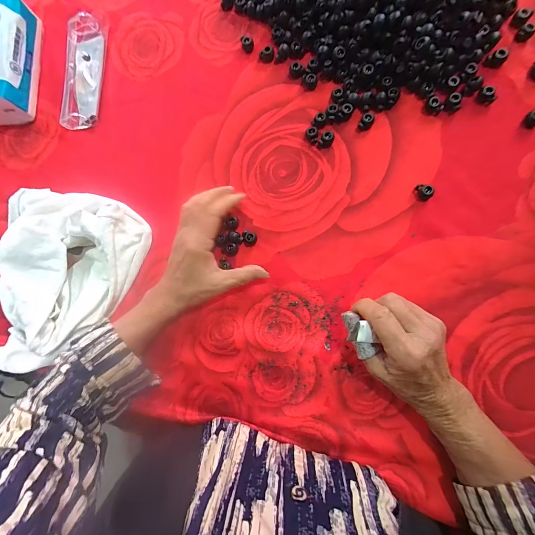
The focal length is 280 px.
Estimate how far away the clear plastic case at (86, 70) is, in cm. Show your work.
Endpoints: (88, 12), (78, 130)
Physical span ~ 16.7 cm
Span in pixels = sqrt((88 - 78)**2 + (130 - 12)**2) = 118 px
Distance = focal length * physical span / span in pixels = 280 * 16.7 / 118 = 39.6 cm
